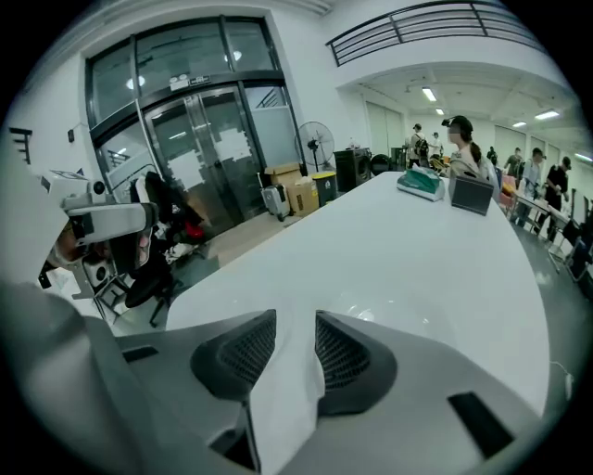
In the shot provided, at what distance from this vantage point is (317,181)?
210.4cm

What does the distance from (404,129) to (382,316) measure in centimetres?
727.5

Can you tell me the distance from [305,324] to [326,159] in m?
3.059

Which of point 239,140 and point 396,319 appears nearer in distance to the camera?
point 396,319

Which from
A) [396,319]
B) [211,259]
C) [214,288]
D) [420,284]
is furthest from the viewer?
[211,259]

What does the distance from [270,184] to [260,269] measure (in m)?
2.456

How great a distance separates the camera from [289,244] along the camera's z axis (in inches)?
12.71

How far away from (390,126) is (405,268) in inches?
245.80

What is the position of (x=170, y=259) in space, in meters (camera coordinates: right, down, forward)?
(-1.909, 0.240, 1.675)

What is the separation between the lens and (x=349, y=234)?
30.5 centimetres

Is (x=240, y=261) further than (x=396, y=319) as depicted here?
Yes

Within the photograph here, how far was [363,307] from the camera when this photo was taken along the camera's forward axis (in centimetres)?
16.4

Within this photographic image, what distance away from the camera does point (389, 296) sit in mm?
166

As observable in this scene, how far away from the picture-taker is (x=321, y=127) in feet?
7.317

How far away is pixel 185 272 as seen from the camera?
164.3cm

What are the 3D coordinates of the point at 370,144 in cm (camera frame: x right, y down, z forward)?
(207.6, -283.9, 325.2)

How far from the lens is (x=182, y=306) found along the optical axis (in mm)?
222
